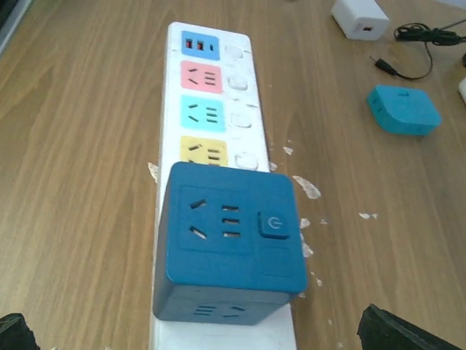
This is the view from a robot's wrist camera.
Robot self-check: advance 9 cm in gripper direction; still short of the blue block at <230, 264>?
no
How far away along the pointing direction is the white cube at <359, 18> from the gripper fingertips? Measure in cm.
Still 39.1 cm.
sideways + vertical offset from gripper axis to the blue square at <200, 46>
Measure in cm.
The in-plane displacement from the gripper axis to the blue square at <200, 46> amounts to 0.4 cm to the right and 7.0 cm up.
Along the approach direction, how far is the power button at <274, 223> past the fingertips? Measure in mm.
62 mm or so.
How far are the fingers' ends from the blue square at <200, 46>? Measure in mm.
The fingertips are 277 mm from the blue square at <200, 46>.
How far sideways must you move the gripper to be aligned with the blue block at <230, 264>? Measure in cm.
Estimate: 1.4 cm to the right.
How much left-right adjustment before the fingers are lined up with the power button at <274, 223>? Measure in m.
From here, 0.034 m to the right.
